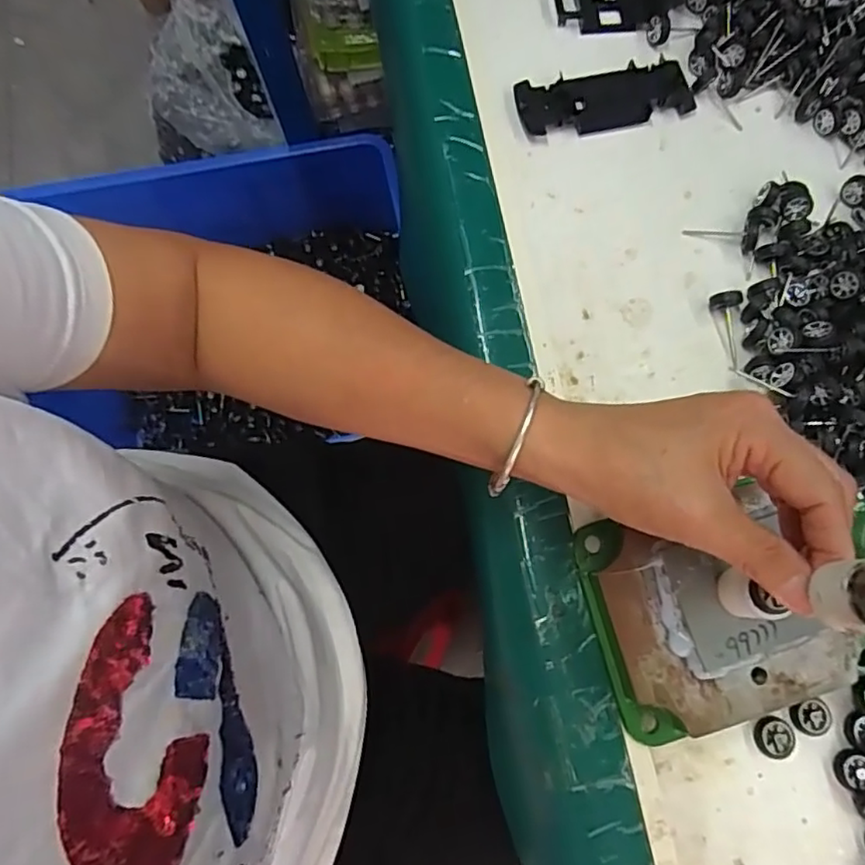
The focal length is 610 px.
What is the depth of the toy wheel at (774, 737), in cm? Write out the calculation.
Edge pixels: (774, 715), (774, 760)
Physical size ≈ 2.4 cm
Size in pixels = 760 - 715 = 45 px
Distance = focal length × physical size / size in pixels = 610 × 2.4 / 45 = 32.5 cm
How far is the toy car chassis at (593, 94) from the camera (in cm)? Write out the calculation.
Edge pixels: (518, 113), (689, 87)
Physical size ≈ 12.2 cm
Size in pixels = √((689 - 518)² + (113 - 87)²) = 173 px
Distance = focal length × physical size / size in pixels = 610 × 12.2 / 173 = 43.0 cm
